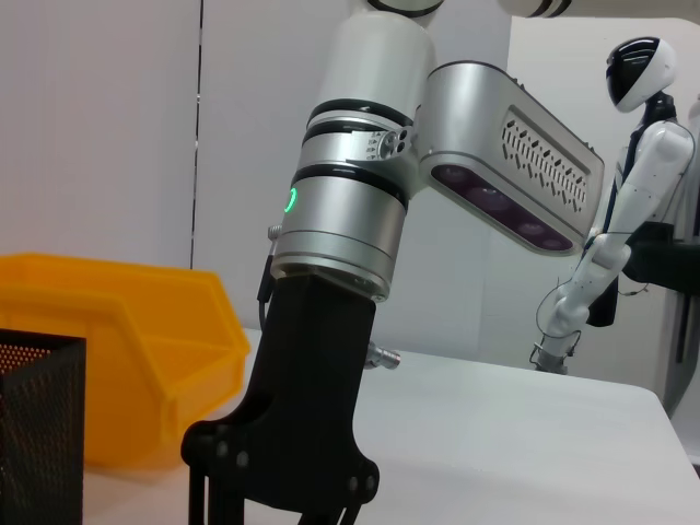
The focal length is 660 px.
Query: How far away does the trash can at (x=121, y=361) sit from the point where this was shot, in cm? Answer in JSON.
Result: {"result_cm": 42.7}
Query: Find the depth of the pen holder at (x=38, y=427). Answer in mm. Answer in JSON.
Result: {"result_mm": 320}
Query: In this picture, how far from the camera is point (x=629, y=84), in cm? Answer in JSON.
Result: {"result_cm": 194.2}
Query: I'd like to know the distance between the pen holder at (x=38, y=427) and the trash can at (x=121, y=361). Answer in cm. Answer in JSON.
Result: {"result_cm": 10.8}
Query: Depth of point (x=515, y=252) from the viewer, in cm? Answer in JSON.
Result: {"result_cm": 249.8}
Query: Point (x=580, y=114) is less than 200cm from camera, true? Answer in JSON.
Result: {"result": false}
